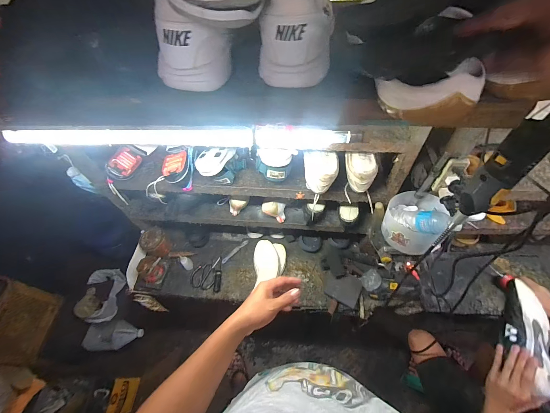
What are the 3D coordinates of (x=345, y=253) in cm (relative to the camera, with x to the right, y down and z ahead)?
(29.6, 19.6, 104.9)

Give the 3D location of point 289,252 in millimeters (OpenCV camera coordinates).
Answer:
(60, 193, 1057)

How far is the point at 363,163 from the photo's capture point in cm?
64.6

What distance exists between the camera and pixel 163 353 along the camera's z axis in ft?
4.786

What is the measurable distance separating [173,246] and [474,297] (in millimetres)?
1179

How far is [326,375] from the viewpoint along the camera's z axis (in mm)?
423

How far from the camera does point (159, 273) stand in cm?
103.0

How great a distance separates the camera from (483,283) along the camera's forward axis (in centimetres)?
93.2

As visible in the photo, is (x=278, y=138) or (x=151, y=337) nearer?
(x=278, y=138)

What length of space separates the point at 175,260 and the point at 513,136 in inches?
43.65

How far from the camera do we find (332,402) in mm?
348

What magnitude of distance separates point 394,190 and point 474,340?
114.5 cm

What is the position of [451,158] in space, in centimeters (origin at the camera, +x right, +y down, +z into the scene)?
(40.4, -10.9, 57.8)

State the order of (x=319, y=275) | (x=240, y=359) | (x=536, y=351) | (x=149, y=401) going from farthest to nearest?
(x=240, y=359) → (x=319, y=275) → (x=536, y=351) → (x=149, y=401)

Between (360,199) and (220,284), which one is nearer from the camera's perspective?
(360,199)

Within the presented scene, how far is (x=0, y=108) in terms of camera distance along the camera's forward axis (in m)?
0.380

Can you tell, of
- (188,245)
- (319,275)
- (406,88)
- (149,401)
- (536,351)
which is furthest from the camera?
(188,245)

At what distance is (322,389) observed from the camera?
38.0 cm

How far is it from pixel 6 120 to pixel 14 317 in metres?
1.363

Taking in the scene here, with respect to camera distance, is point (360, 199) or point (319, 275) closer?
point (360, 199)

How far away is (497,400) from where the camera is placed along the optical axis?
0.619 m

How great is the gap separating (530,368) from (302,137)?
0.778 meters

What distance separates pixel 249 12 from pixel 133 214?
982 mm
